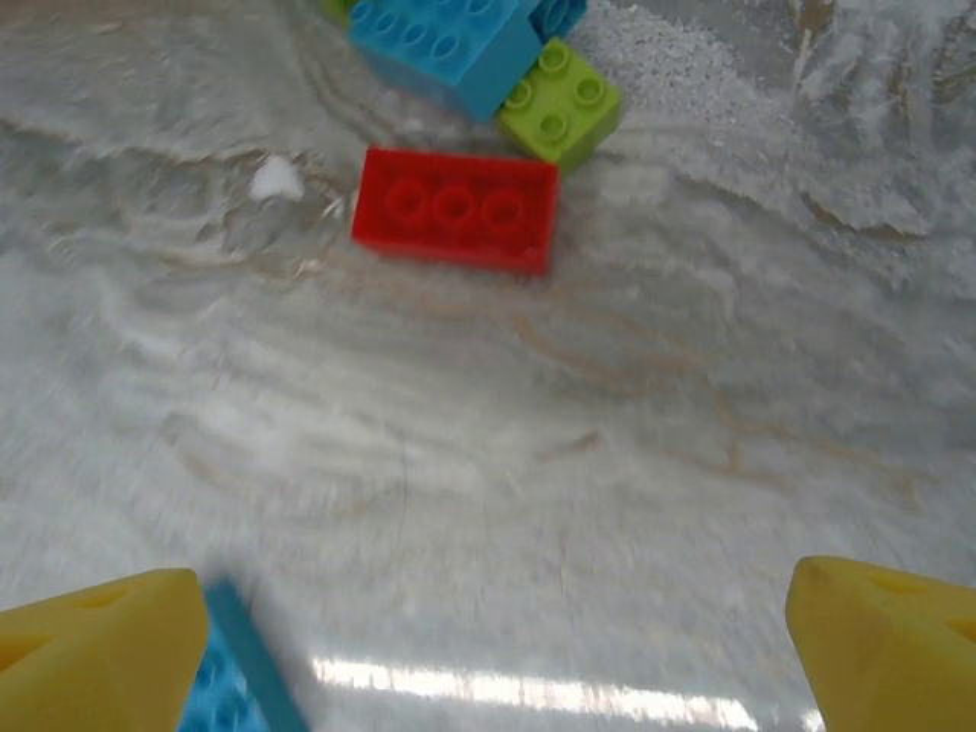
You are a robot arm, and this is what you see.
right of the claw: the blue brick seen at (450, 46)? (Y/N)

N.

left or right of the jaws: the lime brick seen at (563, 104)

Right.

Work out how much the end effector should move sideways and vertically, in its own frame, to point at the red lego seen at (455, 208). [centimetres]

1.2cm to the left and 3.6cm up.

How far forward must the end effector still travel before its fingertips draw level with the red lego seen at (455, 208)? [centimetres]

12.8cm.

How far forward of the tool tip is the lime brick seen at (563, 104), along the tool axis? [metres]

0.139m.

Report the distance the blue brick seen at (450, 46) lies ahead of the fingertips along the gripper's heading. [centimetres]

13.6cm.

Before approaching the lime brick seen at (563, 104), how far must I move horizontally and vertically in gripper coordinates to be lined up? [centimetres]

2.3cm to the right and 6.7cm up.

